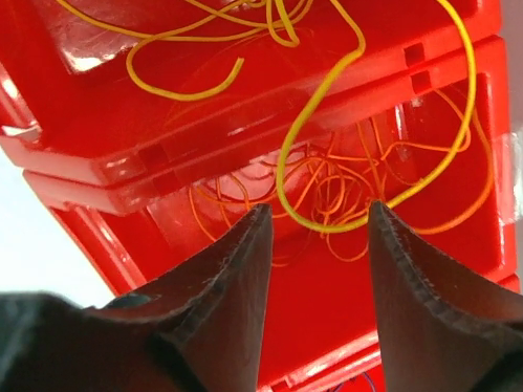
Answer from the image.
How far would the fingers have to move in a straight line to touch the red tray at [92, 132], in m? Return JSON.
Answer:
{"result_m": 0.079}
